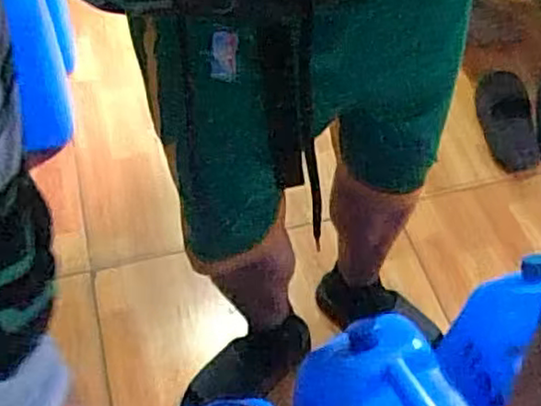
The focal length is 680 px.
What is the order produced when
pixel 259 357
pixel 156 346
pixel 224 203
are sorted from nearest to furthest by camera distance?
pixel 224 203, pixel 259 357, pixel 156 346

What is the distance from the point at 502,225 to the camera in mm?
1340

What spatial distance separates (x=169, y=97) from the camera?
26.03 inches

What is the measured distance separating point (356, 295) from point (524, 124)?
0.624 meters

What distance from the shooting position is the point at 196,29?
60.1 cm

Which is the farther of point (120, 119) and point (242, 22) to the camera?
point (120, 119)

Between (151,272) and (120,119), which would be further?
(120,119)

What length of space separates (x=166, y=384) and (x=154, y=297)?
0.519ft

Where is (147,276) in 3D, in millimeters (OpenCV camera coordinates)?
(-218, 131, 1202)

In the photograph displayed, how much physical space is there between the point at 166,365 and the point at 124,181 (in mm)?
366

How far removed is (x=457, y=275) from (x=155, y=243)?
0.565m

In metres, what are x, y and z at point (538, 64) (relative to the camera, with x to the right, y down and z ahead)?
(0.616, -0.317, 1.550)

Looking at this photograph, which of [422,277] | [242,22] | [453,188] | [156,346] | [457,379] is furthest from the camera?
[453,188]

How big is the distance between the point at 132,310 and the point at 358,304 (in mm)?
387

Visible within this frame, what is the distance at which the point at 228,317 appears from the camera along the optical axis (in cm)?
118.9

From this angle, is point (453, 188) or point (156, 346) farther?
point (453, 188)

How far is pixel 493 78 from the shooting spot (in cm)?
153.9

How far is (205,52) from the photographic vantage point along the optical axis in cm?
61.8

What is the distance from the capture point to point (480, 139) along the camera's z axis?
1455 mm

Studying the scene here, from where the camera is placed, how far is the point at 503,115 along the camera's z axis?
1.499 metres

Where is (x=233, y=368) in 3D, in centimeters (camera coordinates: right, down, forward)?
(-5.8, 25.7, 104.7)

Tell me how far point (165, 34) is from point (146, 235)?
673 mm

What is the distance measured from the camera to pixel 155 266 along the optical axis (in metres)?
1.218
